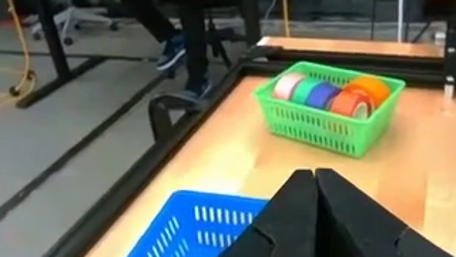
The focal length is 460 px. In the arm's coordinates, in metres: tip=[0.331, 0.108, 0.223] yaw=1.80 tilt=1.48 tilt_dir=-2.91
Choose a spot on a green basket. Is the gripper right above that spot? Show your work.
Green basket: pixel (346, 134)
Going straight down, the gripper lands: below the image
Gap right in the image ~ 0.065 m
Gap up in the image ~ 0.357 m
Image right, in the arm's axes = (cos(yaw), sin(yaw)) = (cos(1.80), sin(1.80)) = (-0.227, 0.974)
Image up, in the arm's axes = (-sin(yaw), cos(yaw)) = (-0.974, -0.227)
Move = gap right * image right + gap up * image up = 0.065 * (-0.227, 0.974) + 0.357 * (-0.974, -0.227) = (-0.362, -0.018) m
New position = tip + move = (0.331, 0.108) + (-0.362, -0.018) = (-0.031, 0.090) m
Length of the move = sqrt((-0.362)**2 + (-0.018)**2) = 0.362 m
Lined up (within 0.02 m)? 0.362 >= 0.02, so no
